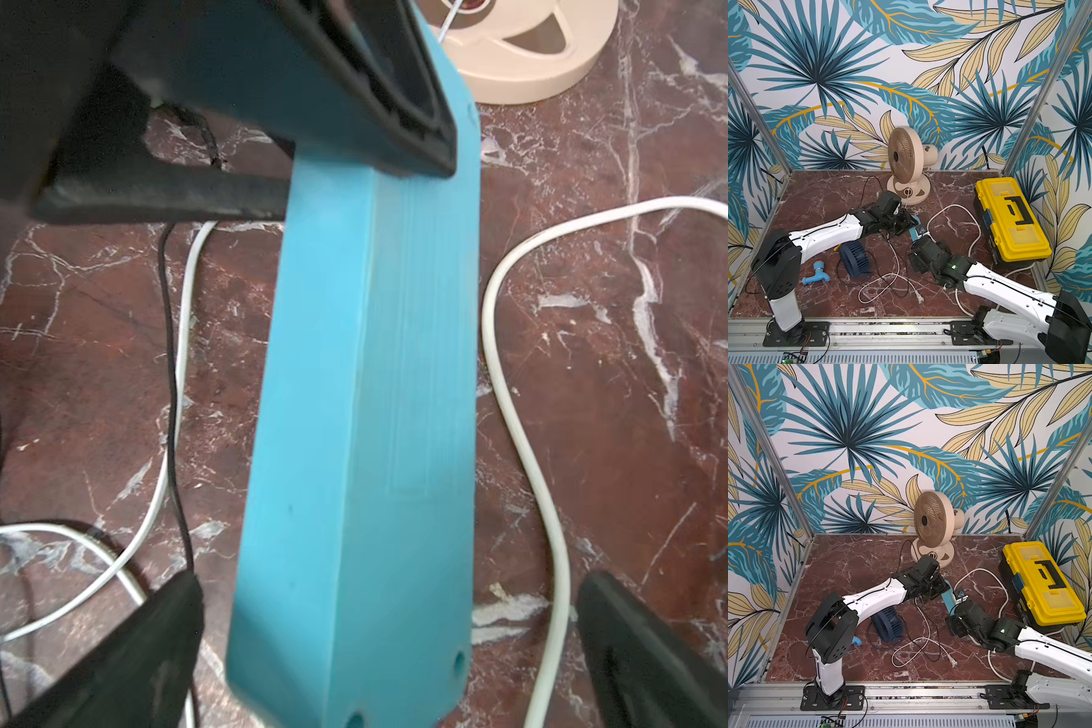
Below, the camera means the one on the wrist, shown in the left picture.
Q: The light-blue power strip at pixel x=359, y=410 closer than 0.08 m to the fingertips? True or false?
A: true
